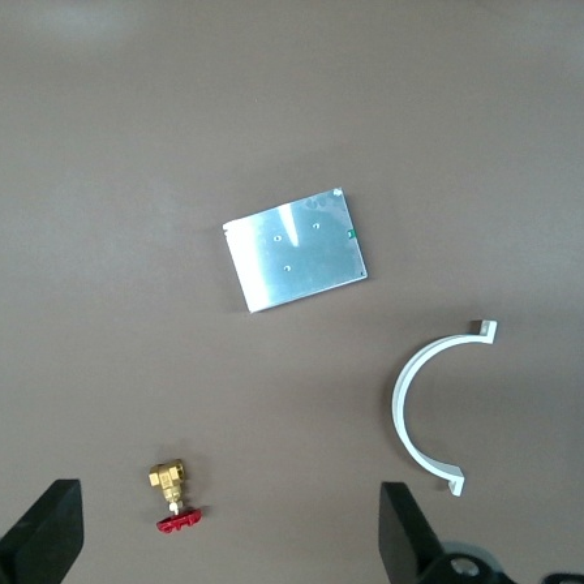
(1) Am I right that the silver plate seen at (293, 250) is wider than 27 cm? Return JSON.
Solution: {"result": false}
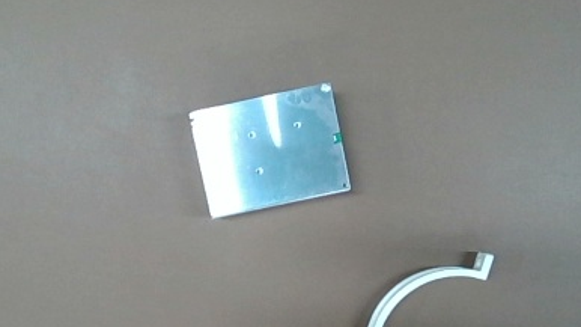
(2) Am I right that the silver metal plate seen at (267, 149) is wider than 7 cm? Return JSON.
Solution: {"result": true}
